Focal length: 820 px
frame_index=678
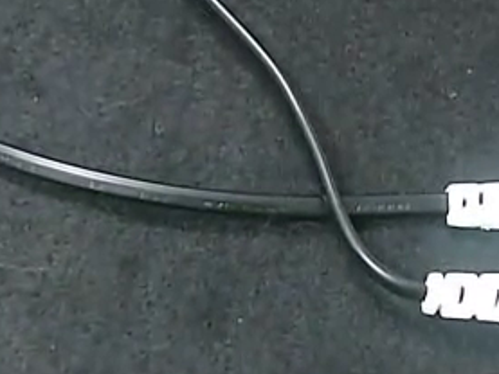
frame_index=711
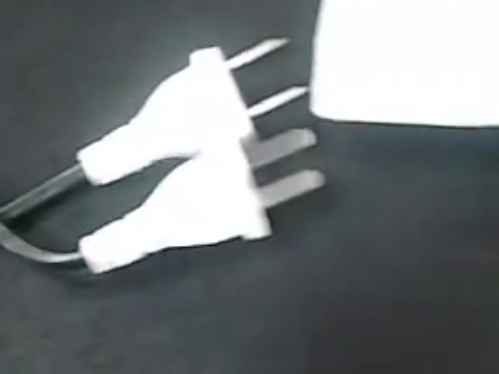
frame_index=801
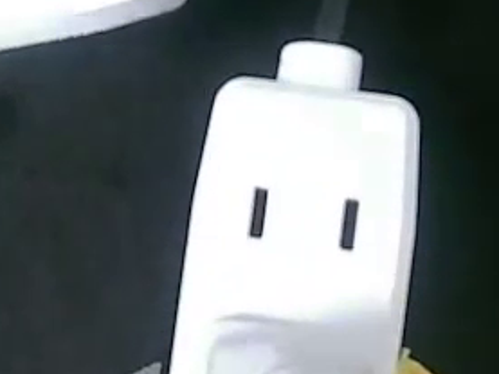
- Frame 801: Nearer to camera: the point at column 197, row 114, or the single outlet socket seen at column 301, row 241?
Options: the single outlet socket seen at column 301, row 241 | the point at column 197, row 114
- the single outlet socket seen at column 301, row 241
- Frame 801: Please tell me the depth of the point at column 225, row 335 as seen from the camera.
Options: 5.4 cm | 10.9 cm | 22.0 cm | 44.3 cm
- 10.9 cm
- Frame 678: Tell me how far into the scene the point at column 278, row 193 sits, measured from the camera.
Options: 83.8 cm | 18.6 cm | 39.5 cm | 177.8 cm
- 18.6 cm
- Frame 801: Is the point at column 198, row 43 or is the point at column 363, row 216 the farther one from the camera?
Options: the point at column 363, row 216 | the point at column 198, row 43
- the point at column 198, row 43
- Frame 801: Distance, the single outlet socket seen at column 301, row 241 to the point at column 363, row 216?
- 0.9 cm
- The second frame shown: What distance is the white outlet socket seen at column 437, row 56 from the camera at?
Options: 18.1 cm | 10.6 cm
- 18.1 cm
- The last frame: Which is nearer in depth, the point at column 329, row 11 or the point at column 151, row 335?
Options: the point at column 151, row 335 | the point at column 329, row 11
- the point at column 329, row 11
